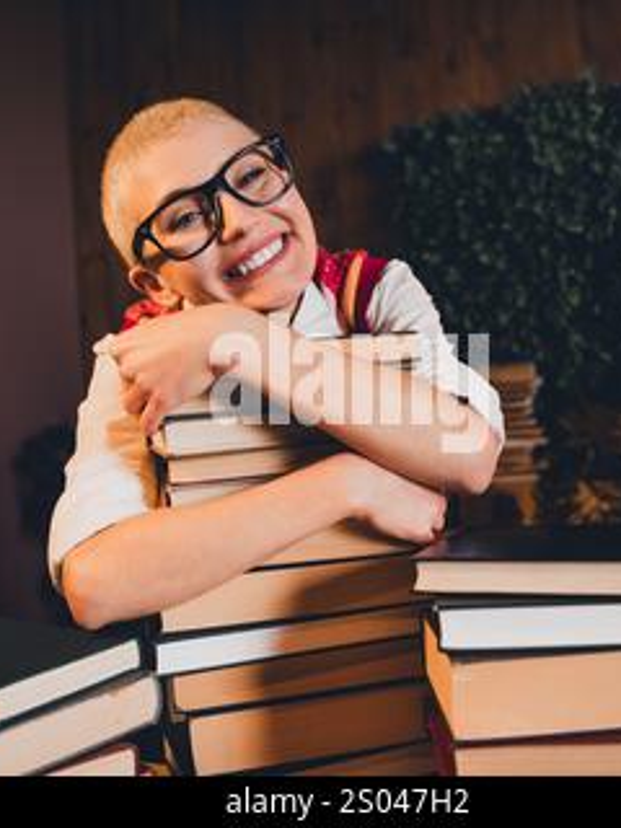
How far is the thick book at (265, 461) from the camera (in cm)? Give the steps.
Edge pixels: (164, 470), (345, 450)
True size ~ 16.7 cm
Size in pixels = sqrt((345 - 164)**2 + (470 - 450)**2) = 182 px
Focal length ~ 870 px
Depth = focal length * true size / size in pixels = 870 * 16.7 / 182 = 79.8 cm
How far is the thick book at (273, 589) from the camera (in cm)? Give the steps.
Edge pixels: (164, 611), (415, 579)
True size ~ 22.1 cm
Size in pixels = sqrt((415 - 164)**2 + (611 - 579)**2) = 253 px
Depth = focal length * true size / size in pixels = 870 * 22.1 / 253 = 76.0 cm
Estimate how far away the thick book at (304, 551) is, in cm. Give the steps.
Edge pixels: (166, 490), (414, 548)
True size ~ 22.8 cm
Size in pixels = sqrt((414 - 166)**2 + (548 - 490)**2) = 255 px
Depth = focal length * true size / size in pixels = 870 * 22.8 / 255 = 77.8 cm
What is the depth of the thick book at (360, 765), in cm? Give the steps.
Edge pixels: (293, 774), (436, 754)
True size ~ 12.6 cm
Size in pixels = sqrt((436 - 293)**2 + (774 - 754)**2) = 144 px
Depth = focal length * true size / size in pixels = 870 * 12.6 / 144 = 76.1 cm
